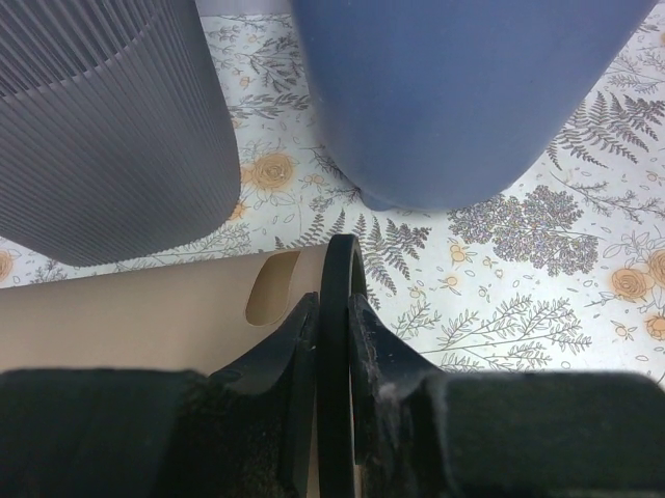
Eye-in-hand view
Work out how far the point at (342, 313) is from the camera's viewpoint. Tell me briefly.
13.6 cm or so.

I need to know if the point at (17, 390) is closer than 5 cm to the camera. True or false?
true

What is the true 3D distance from the point at (433, 310) to the point at (342, 313)? Tell me briefly.
Roughly 21.9 cm in a straight line.

is the camera less than 12 cm away from the point at (129, 91)
True or false?
false

distance from camera to the point at (629, 280)? Answer in a sentence.
That's 33.9 cm.

Please determine how far apart the point at (620, 265) and the point at (629, 280) are. Tell me briefly.
About 1.5 cm, straight-line.

depth from camera for the point at (414, 18)
Answer in a sentence.
It's 17.5 cm away.

Give me the direct distance from the point at (129, 91) to the point at (414, 18). Answer in a sentence.
They're about 15.3 cm apart.

